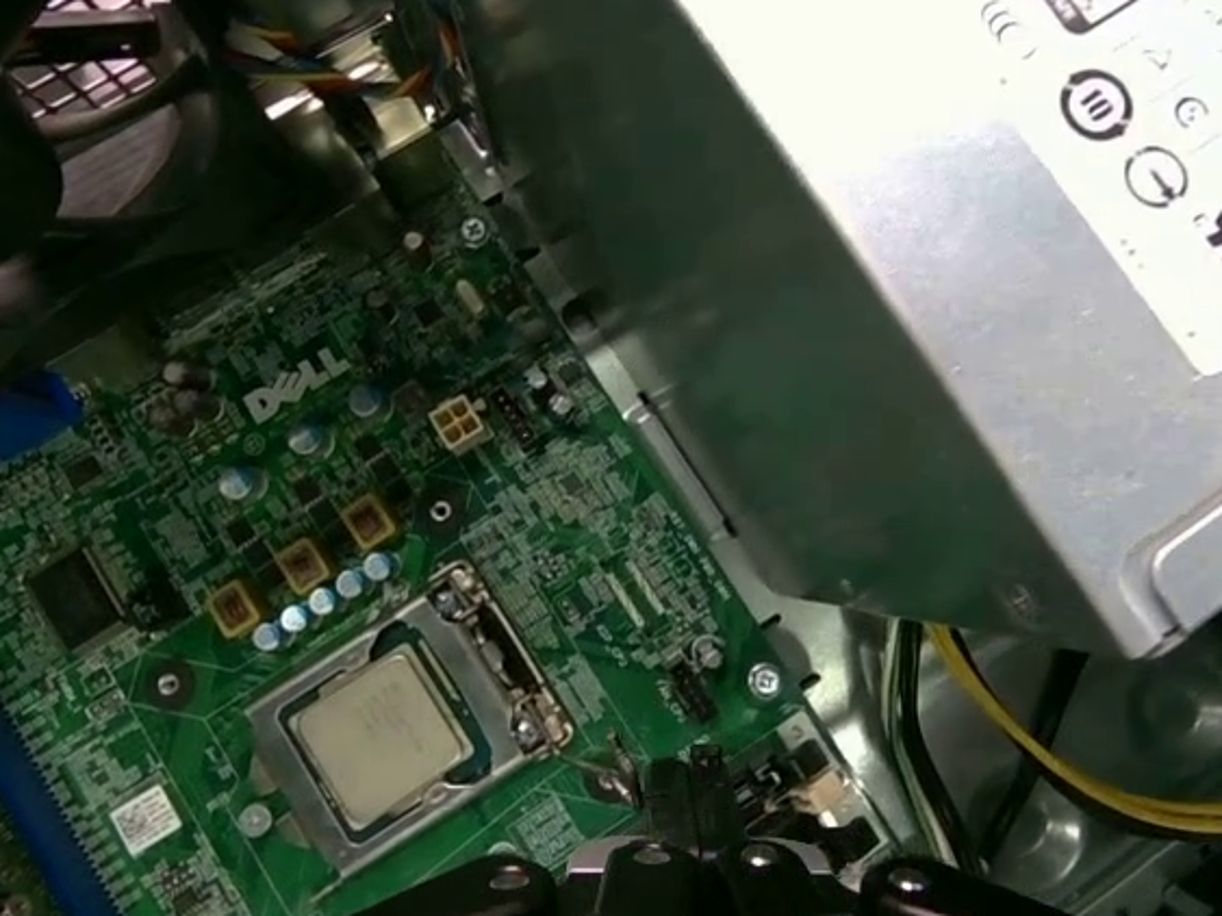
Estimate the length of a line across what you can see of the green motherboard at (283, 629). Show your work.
Actual size ≈ 15.8 cm
Edges: (38, 764), (632, 438)
Size in pixels = sqrt((632 - 38)^2 + (764 - 438)^2) = 678 px
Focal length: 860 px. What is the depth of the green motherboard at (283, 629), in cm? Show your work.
Distance = focal length * actual size / size in pixels = 860 * 15.8 / 678 = 20.0 cm
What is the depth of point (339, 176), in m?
0.188
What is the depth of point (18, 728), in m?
0.198
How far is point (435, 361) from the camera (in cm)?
21.3
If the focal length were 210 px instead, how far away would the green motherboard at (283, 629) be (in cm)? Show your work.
Distance = focal length * actual size / size in pixels = 210 * 15.8 / 678 = 4.9 cm
